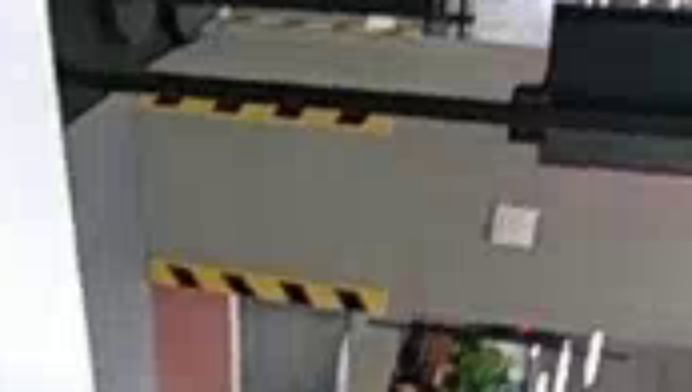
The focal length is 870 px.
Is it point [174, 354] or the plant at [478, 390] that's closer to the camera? Point [174, 354].
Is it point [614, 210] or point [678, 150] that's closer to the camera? Point [678, 150].
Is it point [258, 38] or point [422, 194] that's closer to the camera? Point [422, 194].
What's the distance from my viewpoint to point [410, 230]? 2.63 m.
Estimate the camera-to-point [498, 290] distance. 2.67 m.
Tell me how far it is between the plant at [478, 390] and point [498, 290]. 8.76 m.
